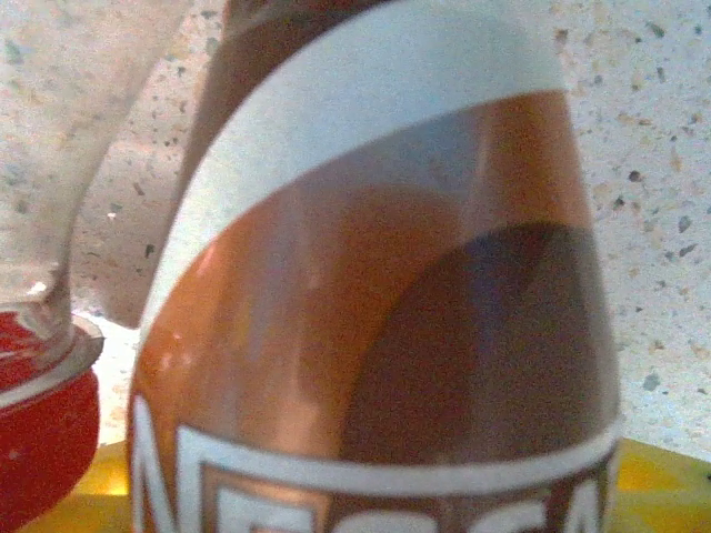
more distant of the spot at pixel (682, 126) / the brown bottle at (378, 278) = spot at pixel (682, 126)
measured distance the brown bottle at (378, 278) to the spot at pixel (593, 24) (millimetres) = 59
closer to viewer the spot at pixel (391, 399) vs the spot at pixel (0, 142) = spot at pixel (391, 399)
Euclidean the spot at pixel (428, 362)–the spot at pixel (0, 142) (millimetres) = 81
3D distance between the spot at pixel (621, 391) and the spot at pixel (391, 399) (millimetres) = 65
